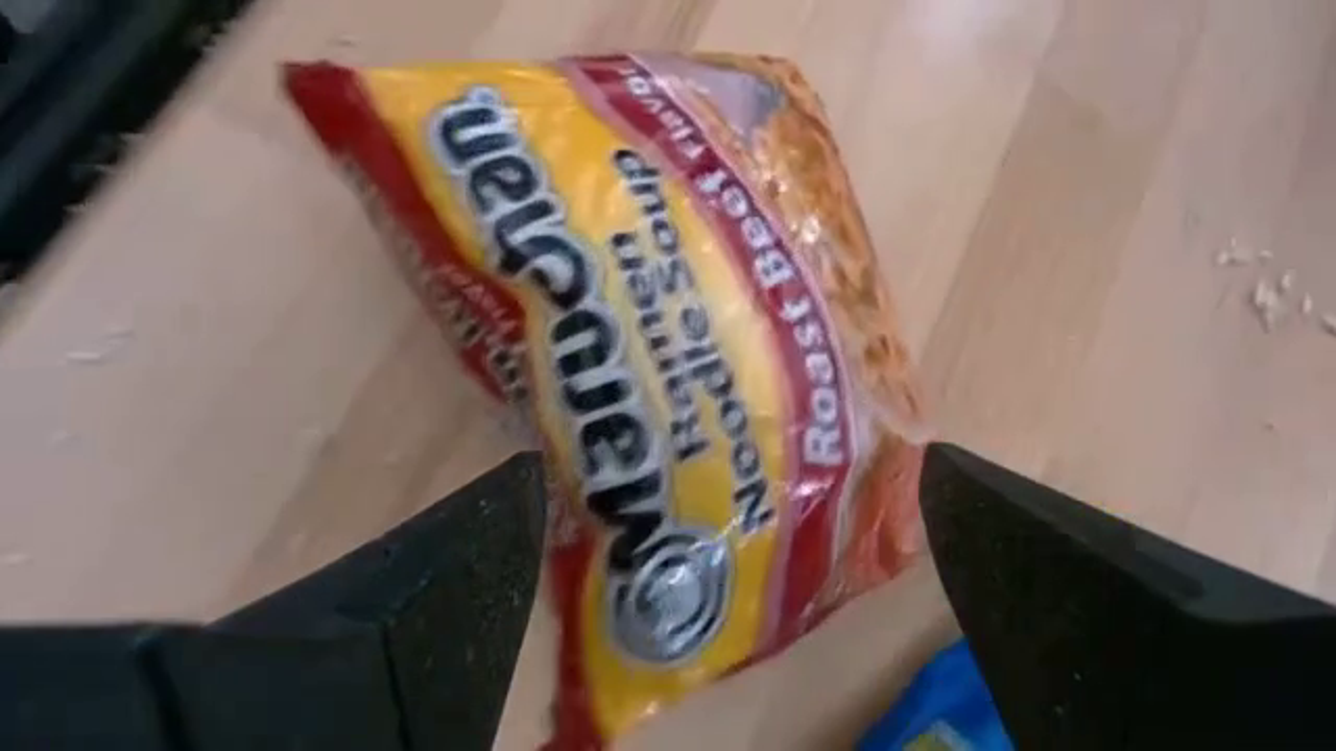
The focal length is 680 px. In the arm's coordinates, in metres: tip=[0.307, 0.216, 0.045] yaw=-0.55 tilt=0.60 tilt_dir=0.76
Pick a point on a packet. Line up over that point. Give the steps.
Packet: at (669, 376)
Where the gripper would land: (726, 490)
Error right in the image ≈ -0.010 m
Error up in the image ≈ 0.018 m
Image right, in the arm's axes = (cos(yaw), sin(yaw)) = (cos(-0.55), sin(-0.55)) = (0.853, -0.523)
Image up, in the arm's axes = (-sin(yaw), cos(yaw)) = (0.523, 0.853)
Move = error right * image right + error up * image up = -0.010 * (0.853, -0.523) + 0.018 * (0.523, 0.853) = (0.001, 0.021) m
Target = tip + move = (0.307, 0.216) + (0.001, 0.021) = (0.308, 0.237) m
Length of the move = sqrt(0.001^2 + 0.021^2) = 0.021 m
Lined up before the move (within 0.02 m)? 0.021 >= 0.02, so no
